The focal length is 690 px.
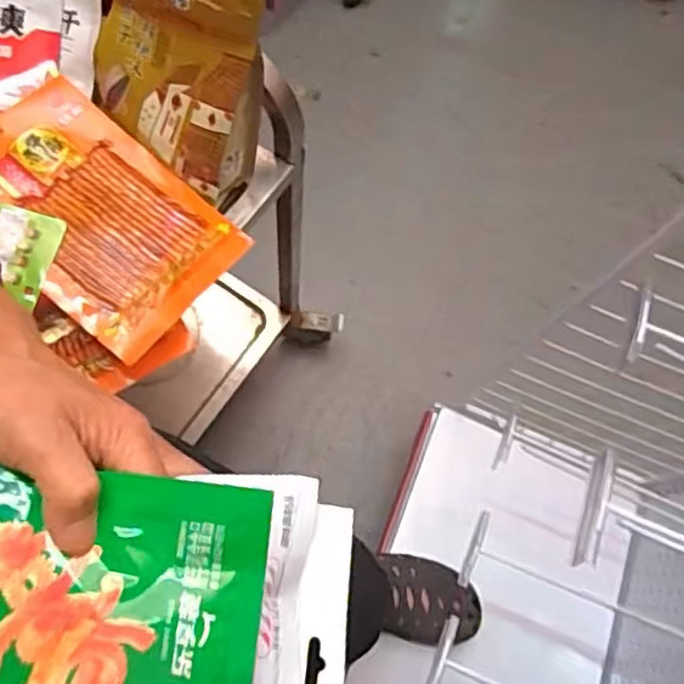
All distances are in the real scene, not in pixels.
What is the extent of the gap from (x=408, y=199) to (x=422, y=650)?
88.0 centimetres

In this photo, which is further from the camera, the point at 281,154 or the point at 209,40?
the point at 281,154

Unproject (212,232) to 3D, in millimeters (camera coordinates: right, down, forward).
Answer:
(-128, -110, 661)

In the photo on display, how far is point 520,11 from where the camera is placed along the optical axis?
172.5cm

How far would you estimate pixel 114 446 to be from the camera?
0.340 meters

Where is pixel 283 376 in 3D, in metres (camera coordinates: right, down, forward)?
(-0.126, 0.060, 1.478)

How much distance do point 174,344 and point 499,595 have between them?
76.3 cm

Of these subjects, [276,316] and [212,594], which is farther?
[276,316]

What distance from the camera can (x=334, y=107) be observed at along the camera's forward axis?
5.228ft

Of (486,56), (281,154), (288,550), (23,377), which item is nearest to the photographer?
(23,377)

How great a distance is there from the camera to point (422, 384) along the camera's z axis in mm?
1418

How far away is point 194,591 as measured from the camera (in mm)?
332

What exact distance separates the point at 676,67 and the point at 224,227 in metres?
1.474

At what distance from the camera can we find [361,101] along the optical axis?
160.6 cm

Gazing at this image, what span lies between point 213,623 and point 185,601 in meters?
0.016

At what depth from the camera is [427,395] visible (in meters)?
1.412

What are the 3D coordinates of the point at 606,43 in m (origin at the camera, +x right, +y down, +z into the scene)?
(0.671, -0.766, 1.695)

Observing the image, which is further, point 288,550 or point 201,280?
point 201,280

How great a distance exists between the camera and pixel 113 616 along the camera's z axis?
0.323m

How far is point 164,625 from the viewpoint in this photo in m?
0.325

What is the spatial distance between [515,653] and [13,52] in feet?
3.601

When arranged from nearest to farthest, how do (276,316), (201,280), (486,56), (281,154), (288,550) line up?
(288,550), (201,280), (281,154), (276,316), (486,56)

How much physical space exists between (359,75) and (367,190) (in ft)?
1.008
